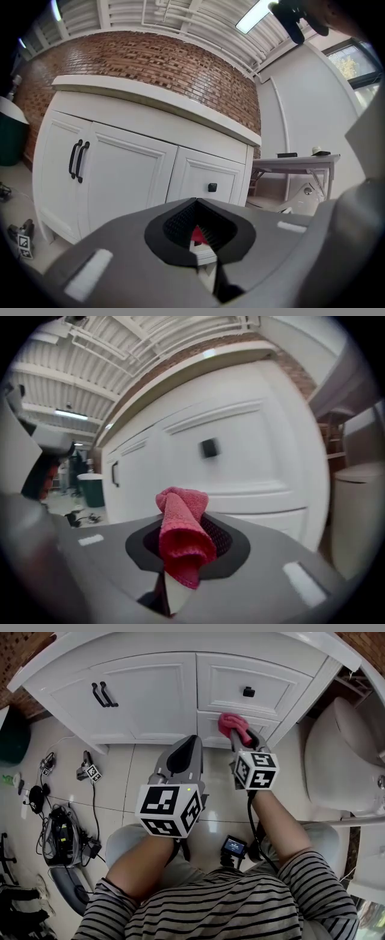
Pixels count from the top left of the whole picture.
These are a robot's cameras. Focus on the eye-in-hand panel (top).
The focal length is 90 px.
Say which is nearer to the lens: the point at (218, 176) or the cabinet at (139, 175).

cabinet at (139, 175)

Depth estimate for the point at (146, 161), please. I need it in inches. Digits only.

9

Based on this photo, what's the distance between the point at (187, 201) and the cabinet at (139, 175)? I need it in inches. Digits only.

8

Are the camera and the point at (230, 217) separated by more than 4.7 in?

No.

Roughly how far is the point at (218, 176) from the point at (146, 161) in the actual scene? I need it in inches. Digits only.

9

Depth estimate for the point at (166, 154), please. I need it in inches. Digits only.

10

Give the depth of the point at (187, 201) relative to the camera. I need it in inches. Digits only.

4

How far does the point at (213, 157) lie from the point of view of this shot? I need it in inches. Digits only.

12

